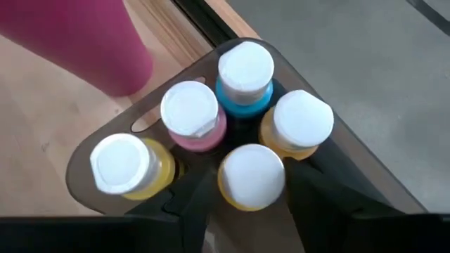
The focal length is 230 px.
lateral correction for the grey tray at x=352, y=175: Right.
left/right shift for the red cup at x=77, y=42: 0.103 metres left.
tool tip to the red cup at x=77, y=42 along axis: 0.050 metres.
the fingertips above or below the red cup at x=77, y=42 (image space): Below.
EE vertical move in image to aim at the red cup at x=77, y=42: Up.
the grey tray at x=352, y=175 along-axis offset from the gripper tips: 0.058 metres.
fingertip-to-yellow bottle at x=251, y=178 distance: 0.014 metres.
